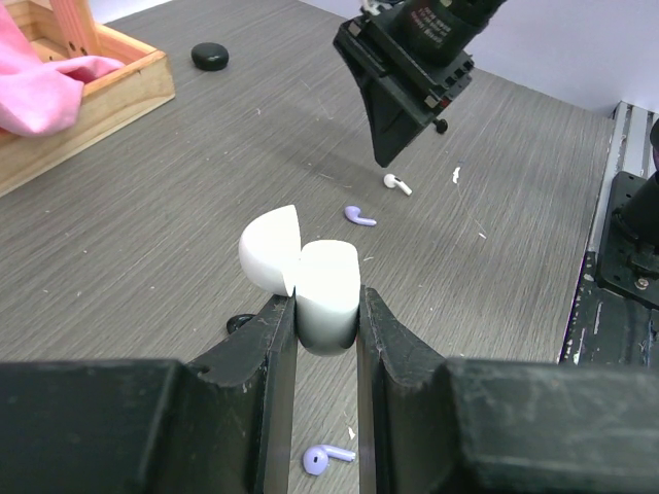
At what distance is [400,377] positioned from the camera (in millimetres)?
68

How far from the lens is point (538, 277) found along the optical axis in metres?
0.375

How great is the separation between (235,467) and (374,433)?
0.031 metres

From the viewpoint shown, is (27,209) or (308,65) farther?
(308,65)

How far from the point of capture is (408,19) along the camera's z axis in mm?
290

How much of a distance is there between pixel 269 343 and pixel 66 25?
53.8cm

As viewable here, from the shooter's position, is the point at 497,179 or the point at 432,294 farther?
the point at 497,179

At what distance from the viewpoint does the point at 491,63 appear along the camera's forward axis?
666mm

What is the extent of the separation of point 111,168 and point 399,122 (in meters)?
0.283

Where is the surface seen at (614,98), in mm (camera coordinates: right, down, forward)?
(444, -236, 623)

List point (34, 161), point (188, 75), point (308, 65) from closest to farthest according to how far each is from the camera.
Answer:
point (34, 161) → point (188, 75) → point (308, 65)

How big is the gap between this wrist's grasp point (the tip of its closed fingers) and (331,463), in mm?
158

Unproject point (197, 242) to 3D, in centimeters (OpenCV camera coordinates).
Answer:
(-11.6, -0.6, 35.3)

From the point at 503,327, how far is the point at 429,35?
0.235m

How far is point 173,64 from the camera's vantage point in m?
0.535

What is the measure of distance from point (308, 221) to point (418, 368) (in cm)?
31.6

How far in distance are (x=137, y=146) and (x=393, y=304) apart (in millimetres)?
311

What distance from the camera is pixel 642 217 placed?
39.2 centimetres

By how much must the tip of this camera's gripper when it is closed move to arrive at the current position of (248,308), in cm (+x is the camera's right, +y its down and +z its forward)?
(-6.2, 3.0, 16.9)

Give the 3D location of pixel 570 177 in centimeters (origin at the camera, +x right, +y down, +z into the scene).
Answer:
(29.0, -8.6, 48.2)

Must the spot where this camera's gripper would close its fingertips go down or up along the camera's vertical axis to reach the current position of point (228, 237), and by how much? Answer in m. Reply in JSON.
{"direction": "up", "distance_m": 0.028}

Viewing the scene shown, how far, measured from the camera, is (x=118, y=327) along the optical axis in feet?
0.967

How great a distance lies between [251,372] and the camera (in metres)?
0.071

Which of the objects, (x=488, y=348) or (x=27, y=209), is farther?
(x=27, y=209)

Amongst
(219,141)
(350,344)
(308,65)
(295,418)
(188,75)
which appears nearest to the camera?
(350,344)

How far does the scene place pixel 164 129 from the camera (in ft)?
1.466

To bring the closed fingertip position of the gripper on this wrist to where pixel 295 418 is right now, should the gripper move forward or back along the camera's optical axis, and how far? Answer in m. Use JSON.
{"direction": "forward", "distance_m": 0.120}
